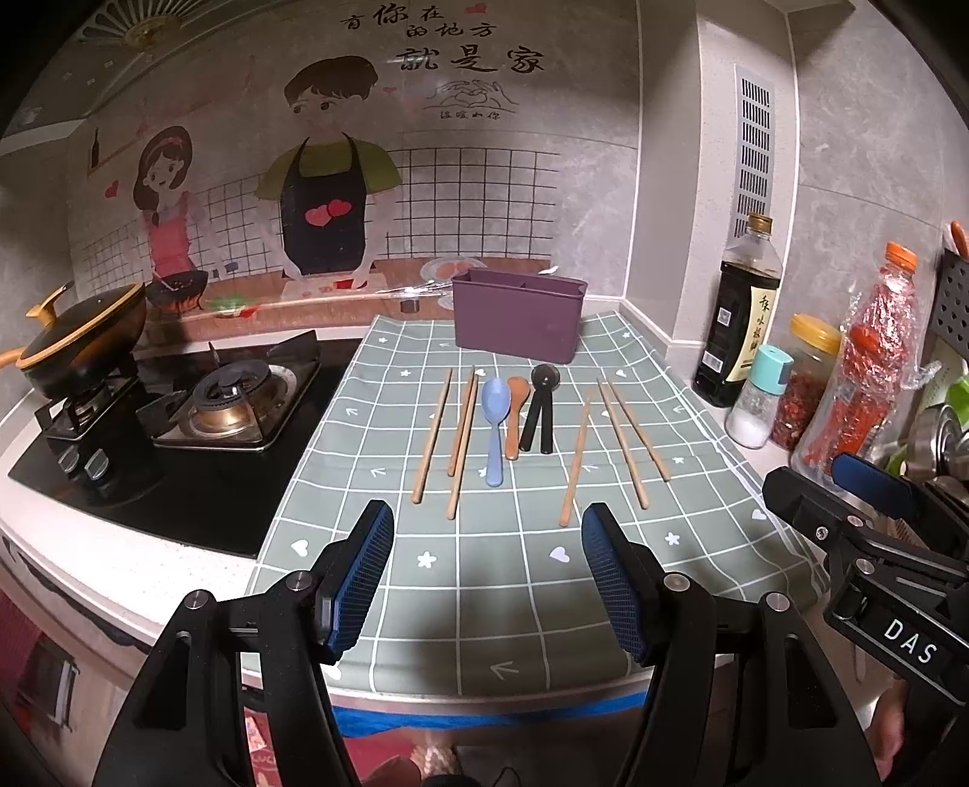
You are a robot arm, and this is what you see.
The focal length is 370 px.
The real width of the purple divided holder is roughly 18.1 centimetres.
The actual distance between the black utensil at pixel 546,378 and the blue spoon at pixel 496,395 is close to 8.3 centimetres.
